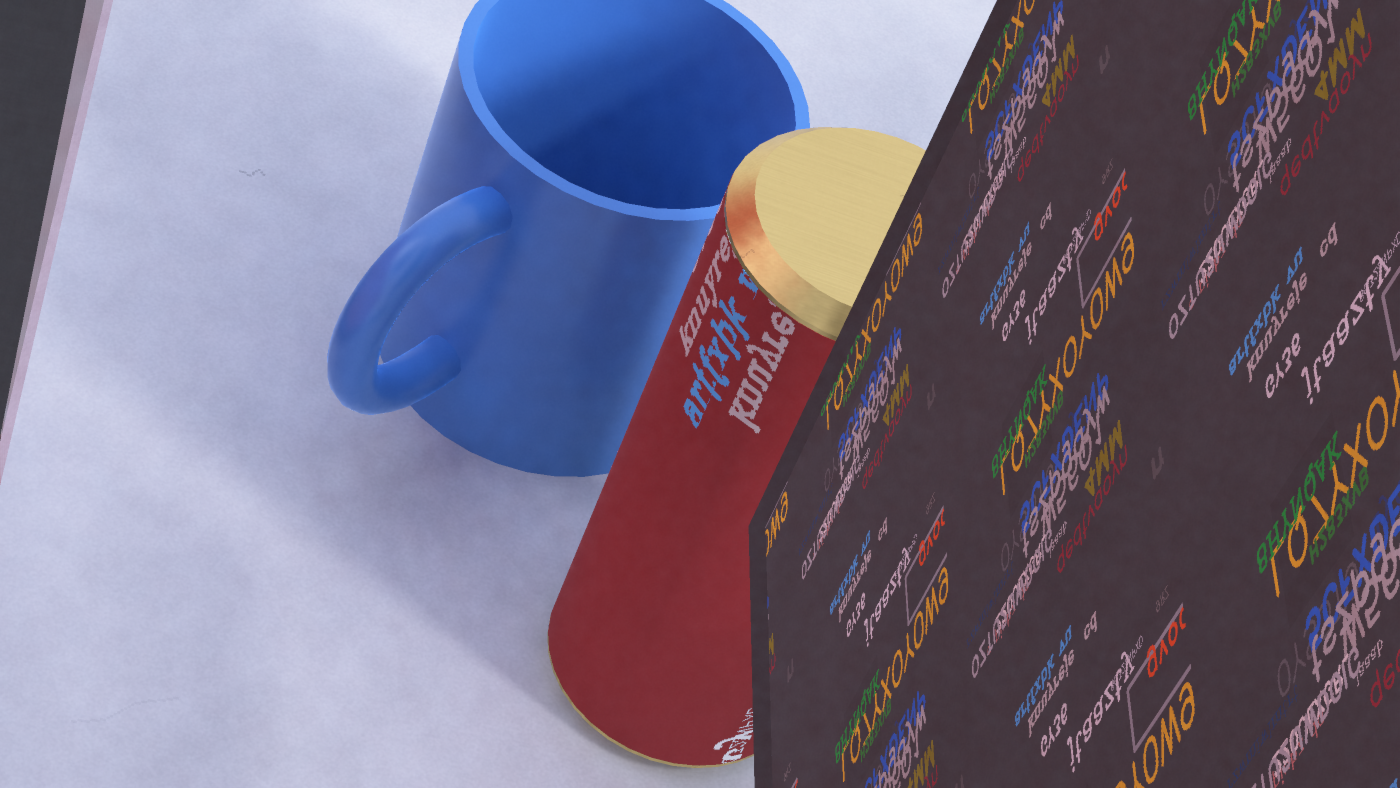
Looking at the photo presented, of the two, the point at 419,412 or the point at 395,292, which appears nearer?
the point at 395,292

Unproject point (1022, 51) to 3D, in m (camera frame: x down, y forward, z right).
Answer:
(-0.048, 0.456, 0.045)

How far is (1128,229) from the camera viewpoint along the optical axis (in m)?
0.399

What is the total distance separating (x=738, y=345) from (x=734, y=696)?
90mm

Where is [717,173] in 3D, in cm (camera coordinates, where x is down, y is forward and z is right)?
(-4.7, 69.8, 0.4)

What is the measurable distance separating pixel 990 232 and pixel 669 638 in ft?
0.595

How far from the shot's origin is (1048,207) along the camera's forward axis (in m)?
0.432

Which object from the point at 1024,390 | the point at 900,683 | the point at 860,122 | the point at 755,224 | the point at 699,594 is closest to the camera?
the point at 1024,390

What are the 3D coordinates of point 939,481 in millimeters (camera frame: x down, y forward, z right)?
(12, 457, 33)

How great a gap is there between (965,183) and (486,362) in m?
0.214

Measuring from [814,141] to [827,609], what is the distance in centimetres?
10.7

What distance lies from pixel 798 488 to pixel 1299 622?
210 mm

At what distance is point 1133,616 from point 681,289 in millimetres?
286

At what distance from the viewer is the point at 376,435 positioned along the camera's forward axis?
68.2 cm

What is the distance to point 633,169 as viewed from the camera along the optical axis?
715mm

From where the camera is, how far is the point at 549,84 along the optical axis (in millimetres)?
697

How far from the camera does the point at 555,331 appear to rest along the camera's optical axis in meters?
0.656

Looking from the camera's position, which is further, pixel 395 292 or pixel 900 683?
pixel 395 292

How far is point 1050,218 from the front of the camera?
1.411ft

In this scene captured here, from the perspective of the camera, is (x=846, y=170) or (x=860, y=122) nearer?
(x=846, y=170)

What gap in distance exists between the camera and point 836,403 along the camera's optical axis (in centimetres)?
51.9

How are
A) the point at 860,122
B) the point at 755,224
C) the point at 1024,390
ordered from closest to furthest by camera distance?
the point at 1024,390
the point at 755,224
the point at 860,122

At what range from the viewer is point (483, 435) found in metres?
0.682
